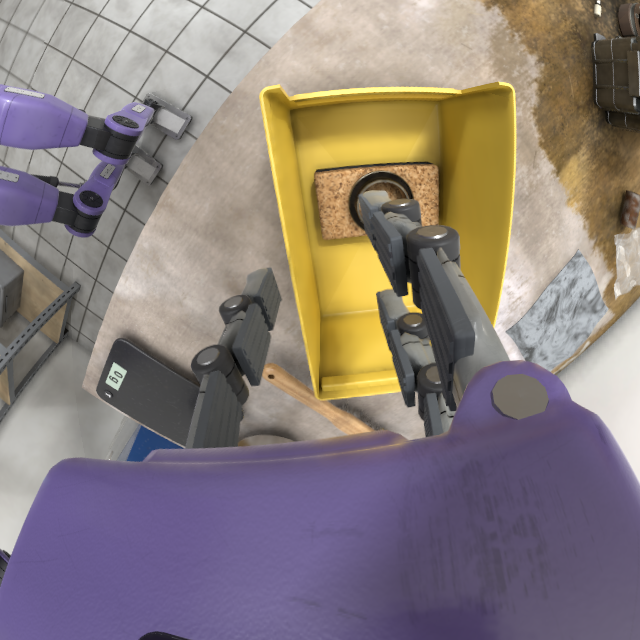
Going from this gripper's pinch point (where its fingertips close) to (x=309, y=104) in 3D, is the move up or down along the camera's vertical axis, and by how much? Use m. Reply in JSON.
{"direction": "up", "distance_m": 0.164}

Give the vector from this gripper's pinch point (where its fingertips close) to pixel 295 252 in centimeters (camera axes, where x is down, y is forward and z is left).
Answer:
(-3.2, 6.1, 1.8)

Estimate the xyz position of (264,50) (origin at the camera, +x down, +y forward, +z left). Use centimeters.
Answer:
(-86.7, 74.8, 17.9)

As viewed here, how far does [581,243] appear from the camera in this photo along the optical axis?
0.998 ft

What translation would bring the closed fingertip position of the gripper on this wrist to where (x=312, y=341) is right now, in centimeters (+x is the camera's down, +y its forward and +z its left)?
(3.1, 11.1, 0.8)

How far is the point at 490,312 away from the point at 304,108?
0.766 feet

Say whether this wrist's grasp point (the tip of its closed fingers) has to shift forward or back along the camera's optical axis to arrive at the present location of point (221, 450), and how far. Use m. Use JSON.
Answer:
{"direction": "back", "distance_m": 0.102}

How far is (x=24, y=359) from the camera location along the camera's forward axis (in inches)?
43.02

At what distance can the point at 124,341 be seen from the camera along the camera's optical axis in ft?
1.20

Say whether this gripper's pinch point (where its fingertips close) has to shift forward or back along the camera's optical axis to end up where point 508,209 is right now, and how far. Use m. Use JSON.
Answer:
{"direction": "forward", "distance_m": 0.026}

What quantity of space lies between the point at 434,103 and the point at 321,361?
0.27 meters

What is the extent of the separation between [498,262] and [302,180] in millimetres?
186

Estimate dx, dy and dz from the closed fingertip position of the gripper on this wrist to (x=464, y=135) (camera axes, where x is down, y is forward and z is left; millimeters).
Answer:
(-134, 58, -114)

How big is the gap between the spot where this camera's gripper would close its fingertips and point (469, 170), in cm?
17.2

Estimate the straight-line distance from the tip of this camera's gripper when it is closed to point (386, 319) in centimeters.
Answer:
3.2

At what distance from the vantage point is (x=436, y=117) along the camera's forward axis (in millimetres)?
238

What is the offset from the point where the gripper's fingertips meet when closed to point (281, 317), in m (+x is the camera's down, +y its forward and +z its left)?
(0.010, 0.220, 0.046)

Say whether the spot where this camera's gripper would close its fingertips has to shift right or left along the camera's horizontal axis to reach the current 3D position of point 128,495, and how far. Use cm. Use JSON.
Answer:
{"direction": "left", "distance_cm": 2.6}

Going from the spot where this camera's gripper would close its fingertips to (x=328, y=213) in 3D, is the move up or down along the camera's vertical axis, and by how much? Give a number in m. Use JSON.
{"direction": "up", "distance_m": 0.080}

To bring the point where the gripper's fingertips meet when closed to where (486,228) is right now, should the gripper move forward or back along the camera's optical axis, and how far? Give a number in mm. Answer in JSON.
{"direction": "forward", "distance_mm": 62}
